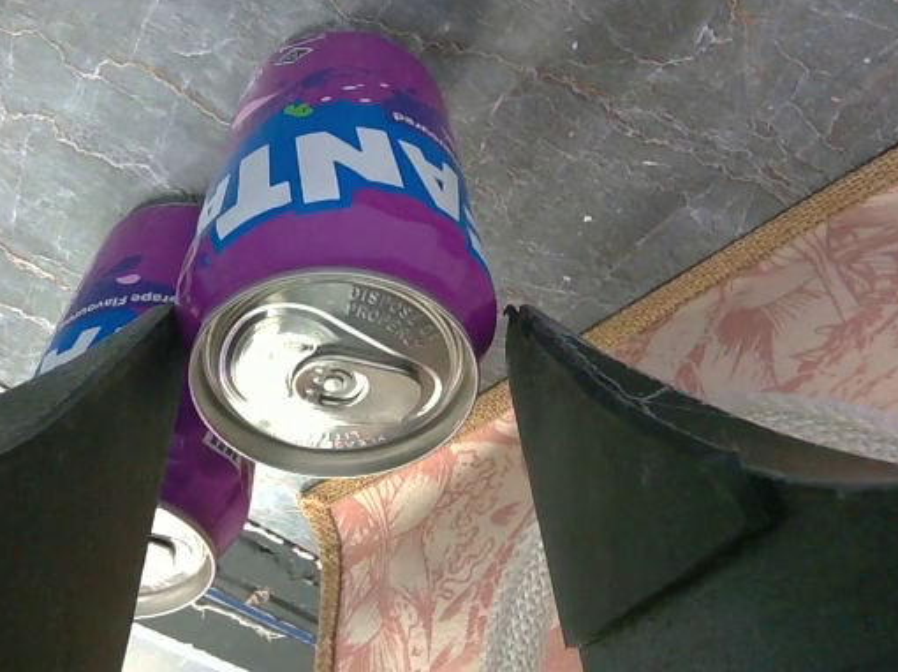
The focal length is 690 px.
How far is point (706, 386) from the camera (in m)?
0.216
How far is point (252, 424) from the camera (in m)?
0.136
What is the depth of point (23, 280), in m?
0.257
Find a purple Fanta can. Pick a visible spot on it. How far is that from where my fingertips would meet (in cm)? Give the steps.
Where the fingertips would meet: pixel (343, 330), depth: about 14.9 cm
Purple Fanta can: pixel (338, 303), depth: about 11.9 cm
Forward = object depth - fingertip depth = 11.9 - 14.9 = -3.0 cm
Right of the fingertips: about 0.0 cm
Down from the fingertips: about -0.8 cm
Total distance = sqrt(forward^2 + right^2 + down^2) = sqrt((-3.0)^2 + 0.0^2 + (-0.8)^2) = 3.1 cm
